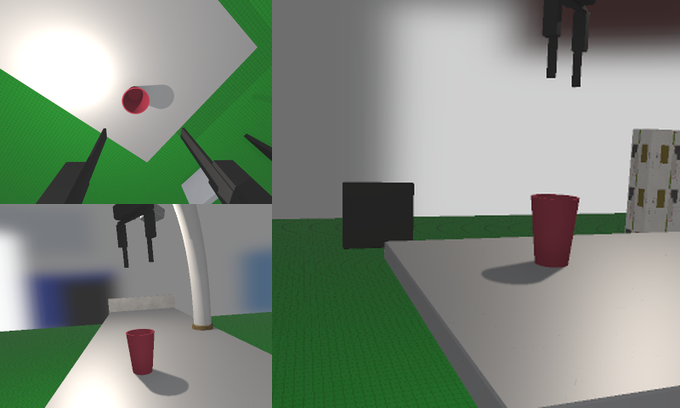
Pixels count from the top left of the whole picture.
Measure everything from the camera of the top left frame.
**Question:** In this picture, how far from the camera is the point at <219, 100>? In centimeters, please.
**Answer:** About 112.1 centimeters.

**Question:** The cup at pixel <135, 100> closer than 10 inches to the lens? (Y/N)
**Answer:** N.

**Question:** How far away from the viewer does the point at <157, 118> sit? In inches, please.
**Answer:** About 15.9 inches.

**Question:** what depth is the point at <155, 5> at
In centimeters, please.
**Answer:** About 31.5 centimeters.

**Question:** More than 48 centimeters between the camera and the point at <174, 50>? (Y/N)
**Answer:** N.

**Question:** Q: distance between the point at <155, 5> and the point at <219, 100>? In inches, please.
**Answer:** About 44.9 inches.

